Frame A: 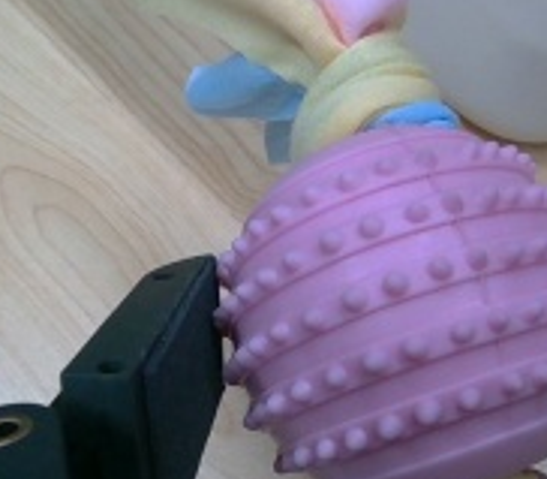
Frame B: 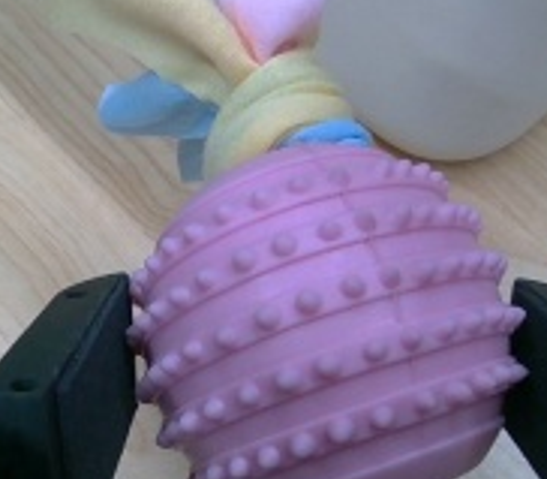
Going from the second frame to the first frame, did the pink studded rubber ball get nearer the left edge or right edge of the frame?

right edge

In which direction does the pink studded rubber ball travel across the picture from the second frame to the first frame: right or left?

right

